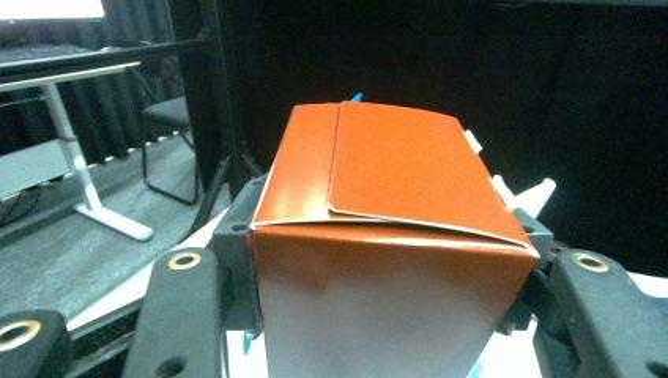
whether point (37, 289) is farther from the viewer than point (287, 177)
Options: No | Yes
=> Yes
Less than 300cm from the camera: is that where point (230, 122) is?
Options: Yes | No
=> Yes
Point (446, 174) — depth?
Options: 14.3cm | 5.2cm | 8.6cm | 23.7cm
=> 8.6cm
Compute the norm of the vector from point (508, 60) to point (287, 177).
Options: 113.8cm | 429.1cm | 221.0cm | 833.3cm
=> 113.8cm
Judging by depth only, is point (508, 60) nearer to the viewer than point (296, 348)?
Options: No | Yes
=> No
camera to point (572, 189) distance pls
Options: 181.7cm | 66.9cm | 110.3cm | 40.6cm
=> 110.3cm
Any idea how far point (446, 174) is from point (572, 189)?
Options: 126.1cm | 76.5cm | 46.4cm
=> 126.1cm
